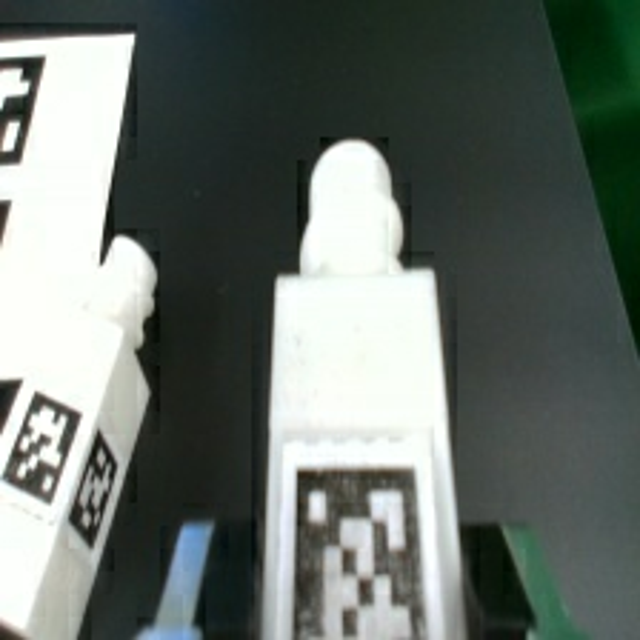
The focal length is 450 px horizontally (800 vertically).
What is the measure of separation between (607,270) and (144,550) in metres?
0.214

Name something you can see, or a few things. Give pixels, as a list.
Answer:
- leg (358, 401)

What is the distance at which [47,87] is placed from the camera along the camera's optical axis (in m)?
0.249

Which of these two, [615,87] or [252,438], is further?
[615,87]

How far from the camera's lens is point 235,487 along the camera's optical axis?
17.9cm

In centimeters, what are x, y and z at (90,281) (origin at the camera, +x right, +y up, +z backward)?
(-10.8, 0.9, -20.8)

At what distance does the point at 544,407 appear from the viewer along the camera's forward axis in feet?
0.624

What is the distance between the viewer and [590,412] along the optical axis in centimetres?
19.0

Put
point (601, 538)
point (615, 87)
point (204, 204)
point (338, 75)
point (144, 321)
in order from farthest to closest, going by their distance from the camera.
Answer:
1. point (615, 87)
2. point (338, 75)
3. point (204, 204)
4. point (144, 321)
5. point (601, 538)

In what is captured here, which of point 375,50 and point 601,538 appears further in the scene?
point 375,50

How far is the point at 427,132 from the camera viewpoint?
240 mm

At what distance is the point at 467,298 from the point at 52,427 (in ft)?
0.559

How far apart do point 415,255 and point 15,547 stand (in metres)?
0.169

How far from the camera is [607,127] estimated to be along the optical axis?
0.479 metres

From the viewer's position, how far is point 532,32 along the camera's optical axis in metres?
0.266

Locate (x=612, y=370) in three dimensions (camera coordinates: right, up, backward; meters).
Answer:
(0.125, -0.013, -0.196)

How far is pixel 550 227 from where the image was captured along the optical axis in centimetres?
22.0

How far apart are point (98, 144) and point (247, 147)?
7.7 cm
